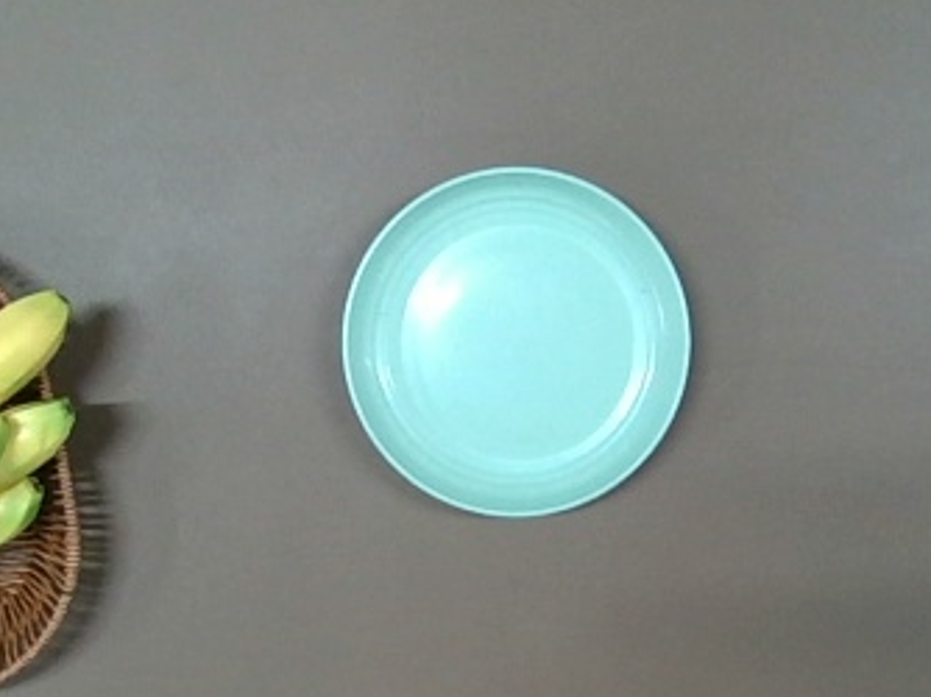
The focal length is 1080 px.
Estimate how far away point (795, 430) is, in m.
0.646
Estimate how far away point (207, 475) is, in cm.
65.7
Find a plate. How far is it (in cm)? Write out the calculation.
Location: (519, 313)
Edges: (517, 168), (517, 514)
Apparent size = 514 - 168 = 346 px
Physical size ≈ 19.8 cm
Depth = focal length * physical size / apparent size = 1080 * 19.8 / 346 = 61.8 cm
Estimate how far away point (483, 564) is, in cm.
66.0
